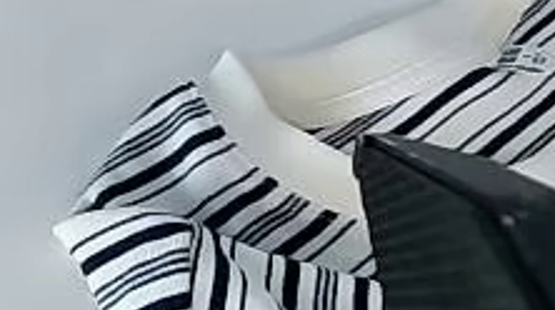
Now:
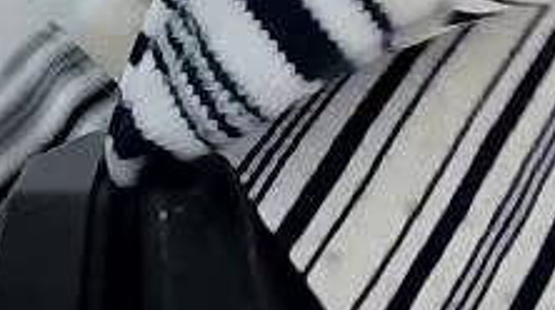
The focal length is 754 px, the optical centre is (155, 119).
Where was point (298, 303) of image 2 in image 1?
on the gripper
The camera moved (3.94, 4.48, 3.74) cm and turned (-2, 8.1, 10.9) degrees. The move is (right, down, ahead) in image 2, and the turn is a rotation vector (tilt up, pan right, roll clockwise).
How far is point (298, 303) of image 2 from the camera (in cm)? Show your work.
Match in image 1: it moves with the camera, so can't triangulate
Depth ~ 6.4 cm
